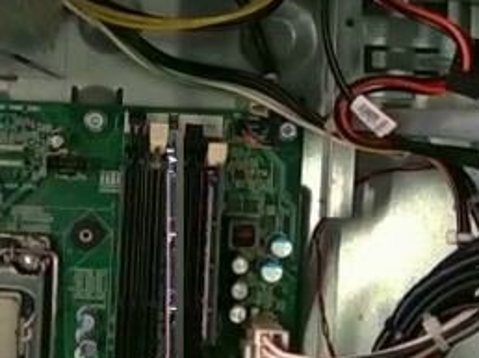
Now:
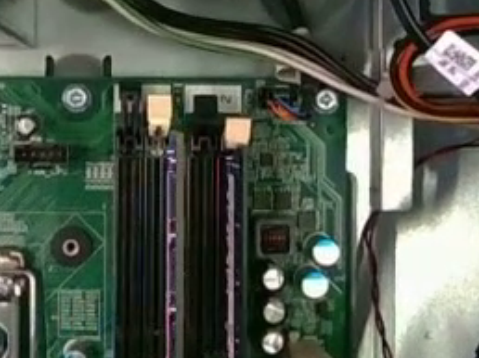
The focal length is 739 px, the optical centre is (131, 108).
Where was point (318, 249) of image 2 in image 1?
[276, 244]
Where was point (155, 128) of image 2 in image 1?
[155, 148]
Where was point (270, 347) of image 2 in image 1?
[235, 318]
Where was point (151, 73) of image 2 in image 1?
[153, 103]
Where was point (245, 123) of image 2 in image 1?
[224, 146]
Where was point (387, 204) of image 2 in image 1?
[332, 213]
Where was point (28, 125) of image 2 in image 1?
[58, 140]
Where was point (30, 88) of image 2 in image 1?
[60, 111]
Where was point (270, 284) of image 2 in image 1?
[237, 270]
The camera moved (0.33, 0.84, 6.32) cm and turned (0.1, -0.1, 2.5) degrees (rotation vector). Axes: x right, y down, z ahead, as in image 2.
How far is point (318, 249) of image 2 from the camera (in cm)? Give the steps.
Match in image 1: (276, 244)
Lens distortion: small
Without the rotation = (276, 244) rotated by (-0.1, 0.1, -2.5) degrees = (283, 239)
Shift in x = 283 - 318 = -35 px
Pixels from centre = 283 - 131 = 152 px
Depth = (focal length · move right - pixels from centre · move ahead) / shift = (739 · 0.33 - 152 · 6.32) / (-35) = (243.87 - 960.64) / (-35) = -716.77 / (-35) = 20.5 cm
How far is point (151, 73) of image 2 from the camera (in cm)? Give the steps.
Match in image 1: (153, 103)
Lens distortion: small
Without the rotation = (153, 103) rotated by (-0.1, 0.1, -2.5) degrees = (154, 103)
Shift in y = 103 - 73 = 30 px
Pixels from centre = 103 - 108 = -5 px
Depth = (focal length · move down - pixels from centre · move ahead) / shift = (739 · 0.84 - (-5) · 6.32) / 30 = (620.76 - (-31.6)) / 30 = 652.36 / 30 = 21.7 cm
